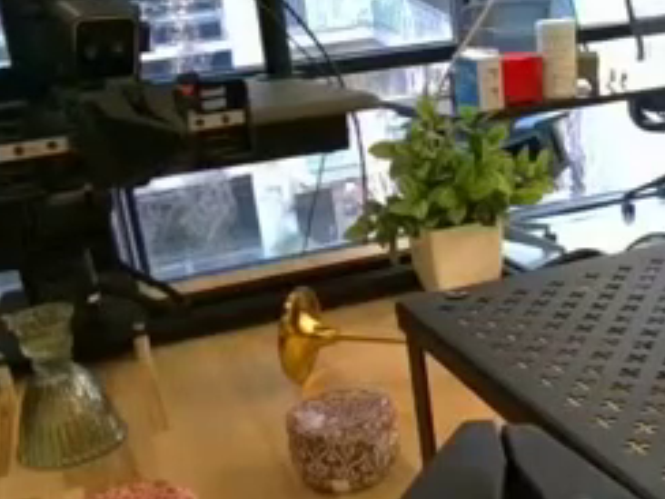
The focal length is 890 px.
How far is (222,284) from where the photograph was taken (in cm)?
84.2

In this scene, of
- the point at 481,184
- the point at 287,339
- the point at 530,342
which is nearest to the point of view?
the point at 530,342

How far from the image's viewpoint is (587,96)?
248.8 cm

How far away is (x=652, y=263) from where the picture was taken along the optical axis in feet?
1.177

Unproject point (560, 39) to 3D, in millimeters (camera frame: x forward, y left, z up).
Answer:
(2470, -647, 590)

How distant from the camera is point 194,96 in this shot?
1.986 feet

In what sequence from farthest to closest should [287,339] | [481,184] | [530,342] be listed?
[481,184], [287,339], [530,342]

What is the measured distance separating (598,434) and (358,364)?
43.3cm

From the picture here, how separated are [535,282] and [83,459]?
0.334 m

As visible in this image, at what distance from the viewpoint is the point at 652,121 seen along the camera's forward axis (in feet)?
12.229

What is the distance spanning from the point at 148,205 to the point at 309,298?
9.214ft

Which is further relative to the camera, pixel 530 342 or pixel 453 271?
pixel 453 271

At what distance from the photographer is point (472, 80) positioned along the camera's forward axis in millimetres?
2426

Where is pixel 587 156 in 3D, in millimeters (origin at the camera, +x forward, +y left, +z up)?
(3827, -1131, 408)

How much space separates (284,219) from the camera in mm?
3522

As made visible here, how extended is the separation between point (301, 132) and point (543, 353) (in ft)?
2.762

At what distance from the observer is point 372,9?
147.60 inches

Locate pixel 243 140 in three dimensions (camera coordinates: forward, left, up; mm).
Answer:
(627, 59, 74)

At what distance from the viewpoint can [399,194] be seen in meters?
0.719

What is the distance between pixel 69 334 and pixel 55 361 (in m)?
0.019

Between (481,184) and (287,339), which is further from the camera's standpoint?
(481,184)

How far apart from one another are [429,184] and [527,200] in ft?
0.263
